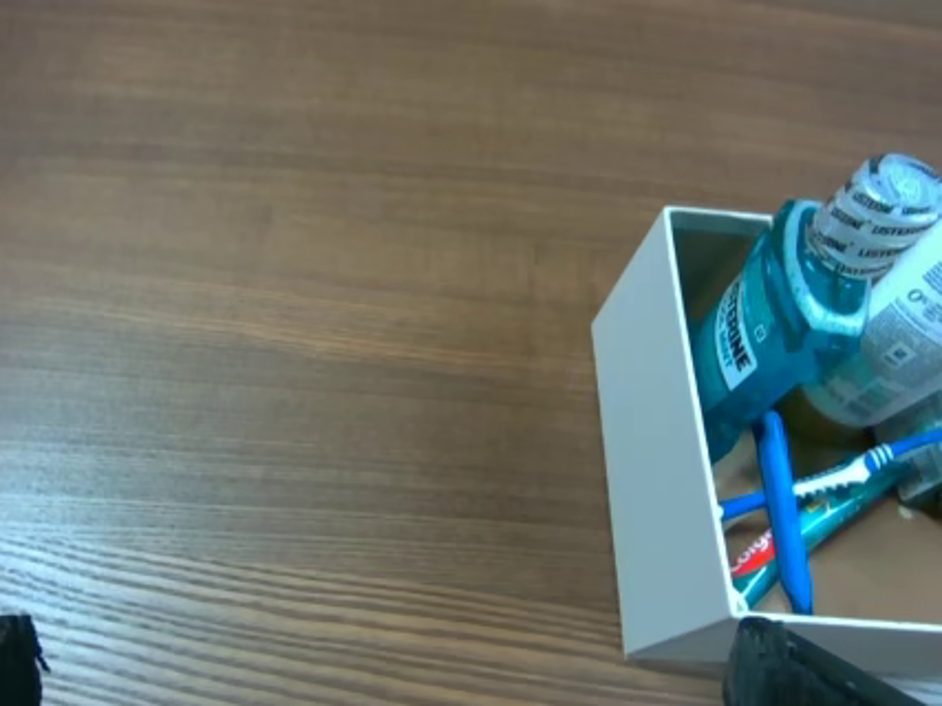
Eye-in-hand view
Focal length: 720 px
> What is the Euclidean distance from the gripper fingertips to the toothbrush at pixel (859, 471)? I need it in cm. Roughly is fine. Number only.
32
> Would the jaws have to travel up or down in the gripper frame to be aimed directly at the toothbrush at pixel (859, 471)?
down
